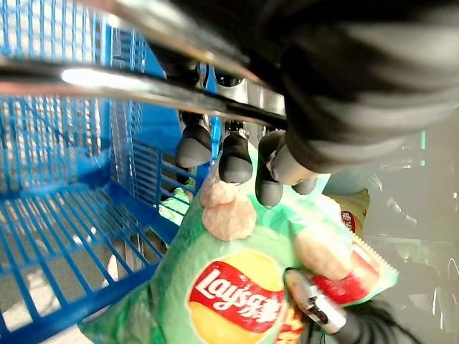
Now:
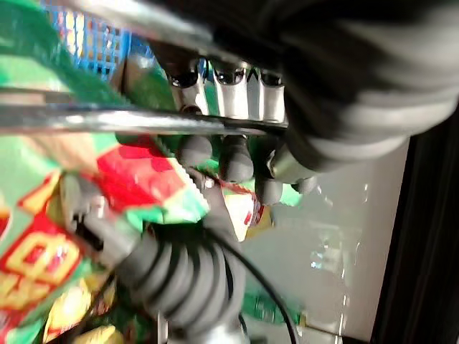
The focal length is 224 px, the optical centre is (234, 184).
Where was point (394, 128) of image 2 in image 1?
on the gripper
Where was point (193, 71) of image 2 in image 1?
on the gripper
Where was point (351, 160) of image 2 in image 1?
on the gripper
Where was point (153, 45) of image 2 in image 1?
on the gripper
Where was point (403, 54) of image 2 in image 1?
on the gripper
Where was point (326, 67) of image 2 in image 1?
on the gripper
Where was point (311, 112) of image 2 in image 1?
on the gripper
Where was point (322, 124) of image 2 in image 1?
on the gripper
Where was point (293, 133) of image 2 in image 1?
on the gripper
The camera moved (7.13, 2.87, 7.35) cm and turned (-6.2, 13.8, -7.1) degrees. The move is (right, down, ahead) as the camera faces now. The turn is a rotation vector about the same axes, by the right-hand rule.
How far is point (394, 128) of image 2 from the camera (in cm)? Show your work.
Same point in image 1: it moves with the camera, so can't triangulate
Depth by eye ≈ 5.5 cm
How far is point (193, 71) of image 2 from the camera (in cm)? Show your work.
Same point in image 1: it moves with the camera, so can't triangulate
Depth by eye ≈ 11.0 cm
